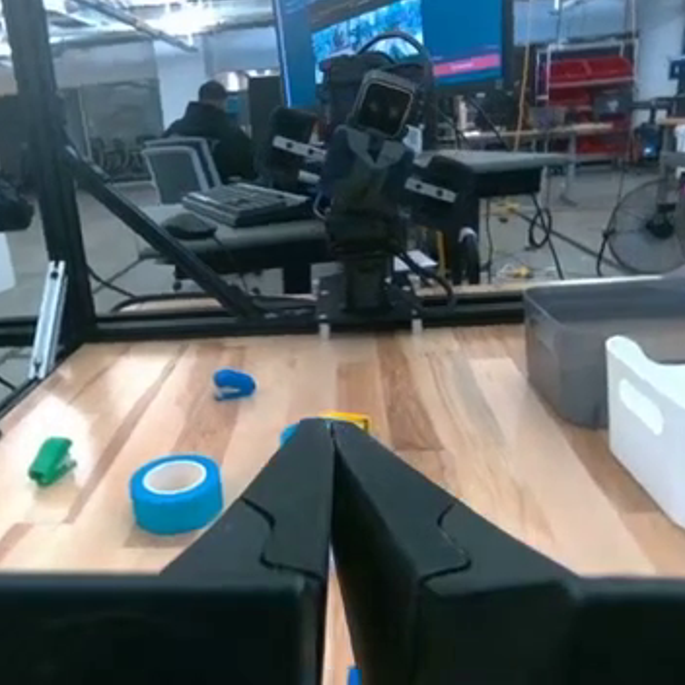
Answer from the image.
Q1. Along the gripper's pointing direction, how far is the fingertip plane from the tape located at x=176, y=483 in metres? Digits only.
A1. 0.278

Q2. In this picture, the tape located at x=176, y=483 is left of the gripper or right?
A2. left

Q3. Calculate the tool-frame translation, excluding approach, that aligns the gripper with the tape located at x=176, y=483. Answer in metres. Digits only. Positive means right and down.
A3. -0.077, 0.193

